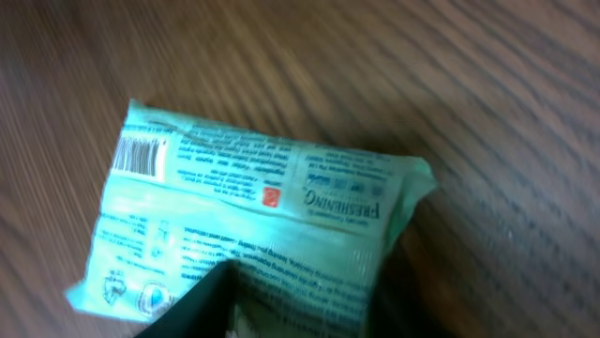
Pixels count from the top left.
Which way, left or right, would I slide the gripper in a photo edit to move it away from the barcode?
right
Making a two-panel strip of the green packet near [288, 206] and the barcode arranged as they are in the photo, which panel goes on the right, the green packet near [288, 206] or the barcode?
the green packet
